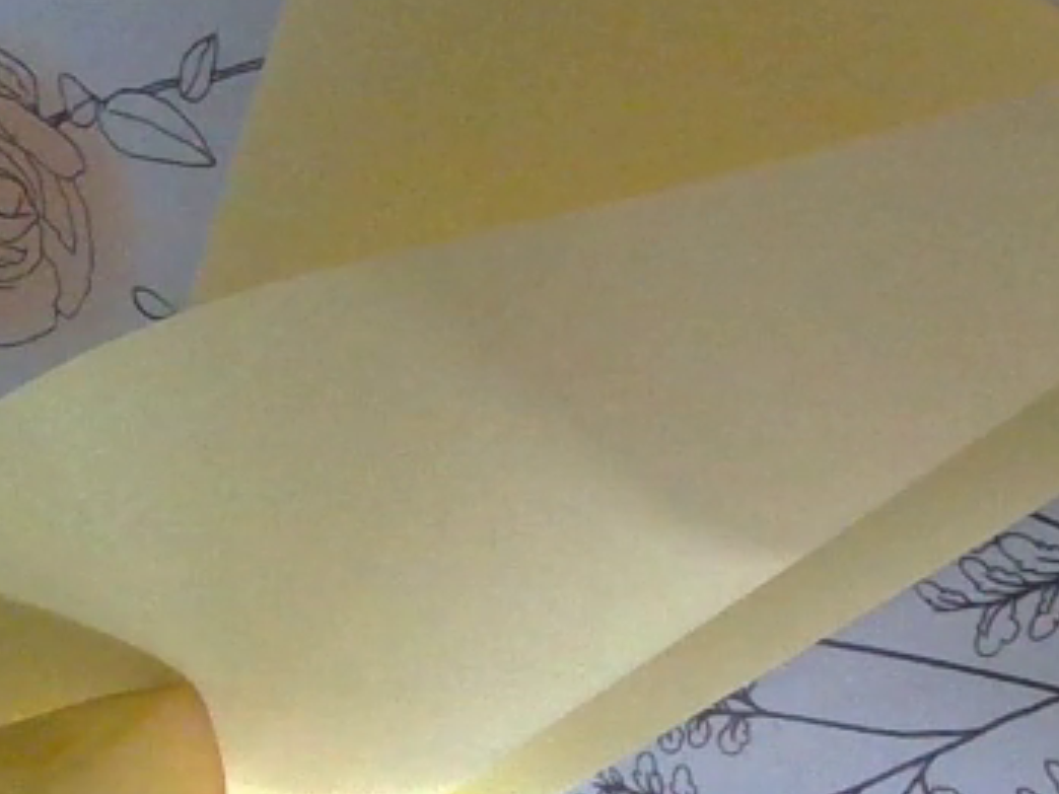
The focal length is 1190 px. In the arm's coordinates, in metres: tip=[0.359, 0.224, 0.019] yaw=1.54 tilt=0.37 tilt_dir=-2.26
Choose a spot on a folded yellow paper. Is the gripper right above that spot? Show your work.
Folded yellow paper: at (637, 387)
Going straight down, the gripper lands at: (737, 704)
Gap right in the image ≈ -0.006 m
Gap up in the image ≈ 0.029 m
Image right, in the arm's axes = (cos(yaw), sin(yaw)) = (cos(1.54), sin(1.54)) = (0.031, 1.000)
Image up, in the arm's axes = (-sin(yaw), cos(yaw)) = (-1.000, 0.031)
Move = gap right × image right + gap up × image up = -0.006 × (0.031, 1.000) + 0.029 × (-1.000, 0.031) = (-0.029, -0.005) m
Goal = tip + move = (0.359, 0.224) + (-0.029, -0.005) = (0.330, 0.219) m
Length of the move = √((-0.029)² + (-0.005)²) = 0.029 m
Lined up (within 0.02 m)? 0.029 ≥ 0.02, so no
